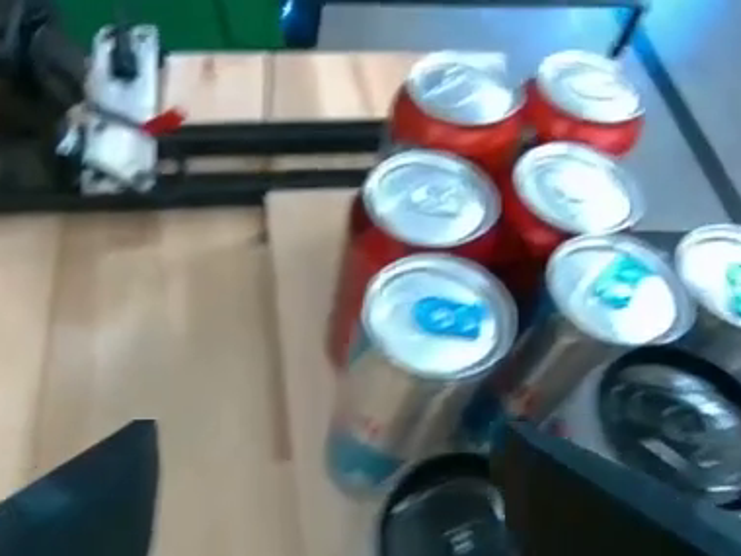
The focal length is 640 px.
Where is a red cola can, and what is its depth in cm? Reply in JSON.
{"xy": [457, 100], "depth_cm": 30.4}
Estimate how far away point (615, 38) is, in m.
2.068
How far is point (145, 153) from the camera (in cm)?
47.3
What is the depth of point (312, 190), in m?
0.479
